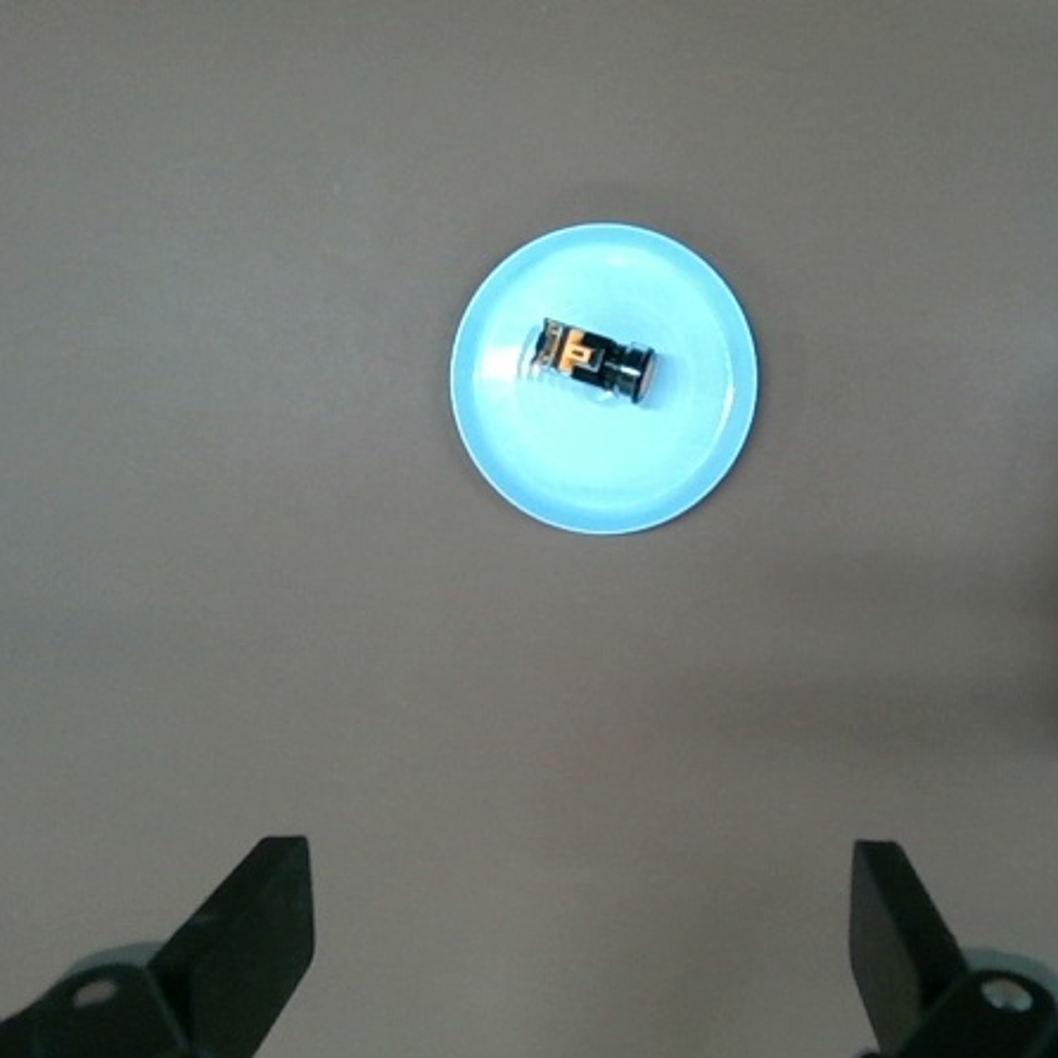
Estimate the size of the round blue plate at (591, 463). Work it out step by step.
Physical size ≈ 18.5 cm
Edges: (603, 226), (603, 532)
Apparent size = 532 − 226 = 306 px
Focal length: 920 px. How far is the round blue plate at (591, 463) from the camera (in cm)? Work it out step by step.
Distance from the camera = focal length × physical size ÷ apparent size = 920 × 18.5 ÷ 306 = 55.6 cm
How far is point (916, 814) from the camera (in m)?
0.599
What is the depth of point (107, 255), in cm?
57.2
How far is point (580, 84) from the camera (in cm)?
55.5
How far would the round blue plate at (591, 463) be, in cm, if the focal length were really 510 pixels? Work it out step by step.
Distance from the camera = focal length × physical size ÷ apparent size = 510 × 18.5 ÷ 306 = 30.8 cm
